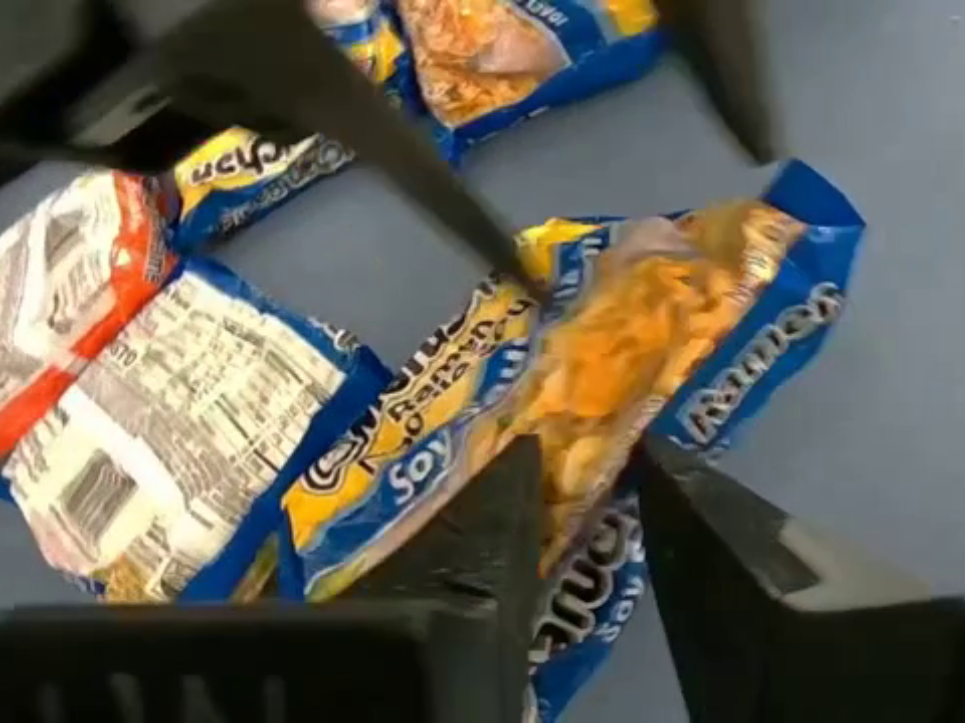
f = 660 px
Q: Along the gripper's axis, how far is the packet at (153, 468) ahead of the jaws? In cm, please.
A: 7.5 cm
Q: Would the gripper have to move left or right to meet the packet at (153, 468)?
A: left
